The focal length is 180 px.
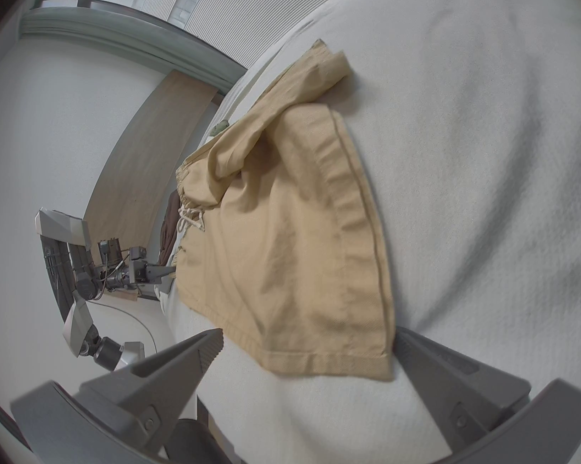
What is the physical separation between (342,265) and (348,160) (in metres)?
0.063

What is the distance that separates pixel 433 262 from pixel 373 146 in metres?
0.076

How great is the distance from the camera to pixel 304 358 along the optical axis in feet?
0.307

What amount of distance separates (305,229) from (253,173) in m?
0.105

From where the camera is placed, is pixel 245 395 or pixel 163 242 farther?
pixel 163 242

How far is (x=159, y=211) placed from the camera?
0.901 m

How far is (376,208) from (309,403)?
11.7cm

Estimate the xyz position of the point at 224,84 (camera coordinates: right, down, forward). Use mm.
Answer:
(-492, -1068, 1097)

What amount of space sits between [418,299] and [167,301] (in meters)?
0.685

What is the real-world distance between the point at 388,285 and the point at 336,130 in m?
0.103

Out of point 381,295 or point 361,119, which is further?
point 361,119

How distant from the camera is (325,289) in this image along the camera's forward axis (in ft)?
0.328

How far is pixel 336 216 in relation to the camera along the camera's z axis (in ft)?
0.361

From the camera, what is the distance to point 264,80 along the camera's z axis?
16.00 inches

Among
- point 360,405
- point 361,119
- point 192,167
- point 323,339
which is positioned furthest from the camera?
point 192,167

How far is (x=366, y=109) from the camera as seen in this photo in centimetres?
11.1

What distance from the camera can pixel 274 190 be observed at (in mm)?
170

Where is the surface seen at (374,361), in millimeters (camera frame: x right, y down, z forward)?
(37, 58, 66)

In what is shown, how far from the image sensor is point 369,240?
0.088 meters

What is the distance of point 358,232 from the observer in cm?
9.4

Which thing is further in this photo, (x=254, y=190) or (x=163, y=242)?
(x=163, y=242)

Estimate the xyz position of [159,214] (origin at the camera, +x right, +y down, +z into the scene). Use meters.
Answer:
(-0.725, -0.103, 0.898)

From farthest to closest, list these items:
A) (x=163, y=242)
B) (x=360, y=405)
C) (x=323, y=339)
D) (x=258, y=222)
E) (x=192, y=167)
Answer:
(x=163, y=242) → (x=192, y=167) → (x=258, y=222) → (x=323, y=339) → (x=360, y=405)
